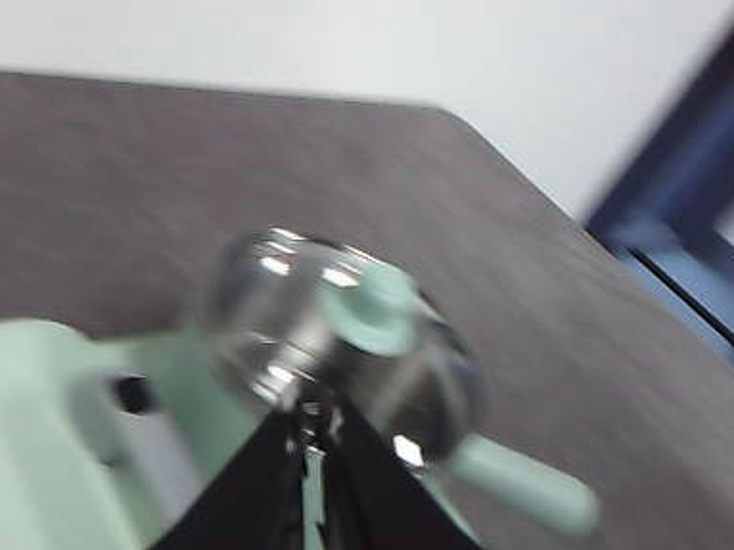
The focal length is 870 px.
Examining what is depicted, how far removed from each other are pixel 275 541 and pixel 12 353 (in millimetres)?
352

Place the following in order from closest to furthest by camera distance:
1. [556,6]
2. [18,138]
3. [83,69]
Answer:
[18,138] < [83,69] < [556,6]

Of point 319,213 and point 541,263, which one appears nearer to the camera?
point 319,213

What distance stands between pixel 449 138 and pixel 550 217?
0.545 ft

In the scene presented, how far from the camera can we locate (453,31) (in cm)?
108.6

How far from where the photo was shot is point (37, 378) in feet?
1.318

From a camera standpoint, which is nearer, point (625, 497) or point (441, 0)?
point (625, 497)

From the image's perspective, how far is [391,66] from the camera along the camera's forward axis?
1.073m

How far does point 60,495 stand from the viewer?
363mm

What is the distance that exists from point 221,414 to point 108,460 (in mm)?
52

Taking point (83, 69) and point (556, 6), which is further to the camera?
point (556, 6)

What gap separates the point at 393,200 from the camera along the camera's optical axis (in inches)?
36.16

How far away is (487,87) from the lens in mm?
1214

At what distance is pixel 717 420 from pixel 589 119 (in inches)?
26.00

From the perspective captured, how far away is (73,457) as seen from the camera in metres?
0.379

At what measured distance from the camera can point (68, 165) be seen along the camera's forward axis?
689 mm

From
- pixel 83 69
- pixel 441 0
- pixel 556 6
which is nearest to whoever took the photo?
pixel 83 69

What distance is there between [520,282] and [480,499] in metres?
0.323

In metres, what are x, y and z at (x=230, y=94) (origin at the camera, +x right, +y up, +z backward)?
(-0.148, 0.197, -0.931)

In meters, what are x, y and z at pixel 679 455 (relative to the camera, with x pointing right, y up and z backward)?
(0.273, -0.157, -0.800)

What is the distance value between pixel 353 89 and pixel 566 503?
69.8 centimetres

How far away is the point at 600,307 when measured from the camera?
0.949 m

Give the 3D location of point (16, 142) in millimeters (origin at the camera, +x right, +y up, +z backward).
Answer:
(-281, 106, -679)
